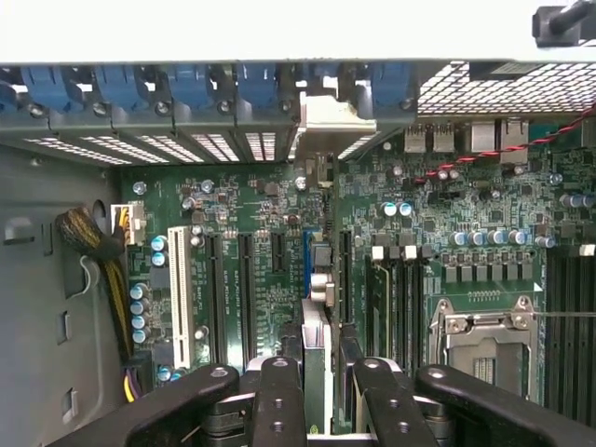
What distance is point (108, 196) from the camera at?
~21.9 cm
How far does the blue retention clips located at (186, 88) sit from the gpu located at (317, 349)?
~9.6 cm
how far away is the gpu located at (317, 349) from the camera in this shot
~13.0 cm
Point (512, 431) — depth?
~8.1 cm
farther from camera: point (122, 154) or point (30, 400)?
Point (122, 154)
Is point (134, 52) more in the foreground than the blue retention clips located at (186, 88)?
Yes
Need depth of point (300, 234) from the camera.
~23.2 cm
Point (269, 183) — depth?
~22.9 cm
